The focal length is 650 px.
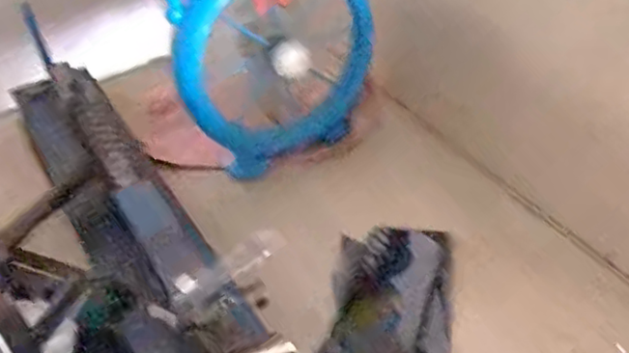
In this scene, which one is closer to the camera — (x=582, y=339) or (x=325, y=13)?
(x=582, y=339)

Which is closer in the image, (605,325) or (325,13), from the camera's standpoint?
(605,325)

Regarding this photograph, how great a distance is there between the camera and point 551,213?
2.086ft

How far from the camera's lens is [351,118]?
76.0 cm

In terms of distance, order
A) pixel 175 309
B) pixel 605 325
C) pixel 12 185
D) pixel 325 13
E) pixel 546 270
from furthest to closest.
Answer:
pixel 12 185 > pixel 325 13 > pixel 546 270 > pixel 605 325 > pixel 175 309

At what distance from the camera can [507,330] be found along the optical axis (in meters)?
0.610

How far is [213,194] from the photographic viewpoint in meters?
0.760

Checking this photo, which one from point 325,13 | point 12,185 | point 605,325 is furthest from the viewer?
point 12,185

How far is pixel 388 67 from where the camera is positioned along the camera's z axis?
0.743 m

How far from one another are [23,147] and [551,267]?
2.080 feet

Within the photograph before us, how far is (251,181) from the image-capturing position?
761 mm

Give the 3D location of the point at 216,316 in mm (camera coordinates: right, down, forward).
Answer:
(-62, 89, 416)

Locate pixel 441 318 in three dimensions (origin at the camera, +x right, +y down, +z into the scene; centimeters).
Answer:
(11.3, 12.6, 58.0)

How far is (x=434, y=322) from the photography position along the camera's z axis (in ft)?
1.895

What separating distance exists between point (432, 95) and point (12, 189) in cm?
50.8

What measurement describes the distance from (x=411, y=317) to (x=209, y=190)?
11.66 inches

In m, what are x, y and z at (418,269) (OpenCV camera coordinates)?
(0.097, 0.086, 0.606)

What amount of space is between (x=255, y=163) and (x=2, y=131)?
34.3 centimetres

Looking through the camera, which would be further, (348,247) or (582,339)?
(348,247)

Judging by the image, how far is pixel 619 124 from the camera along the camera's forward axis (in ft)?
1.850

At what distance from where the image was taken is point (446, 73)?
707 millimetres

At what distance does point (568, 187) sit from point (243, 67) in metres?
0.367

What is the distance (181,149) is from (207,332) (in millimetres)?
433
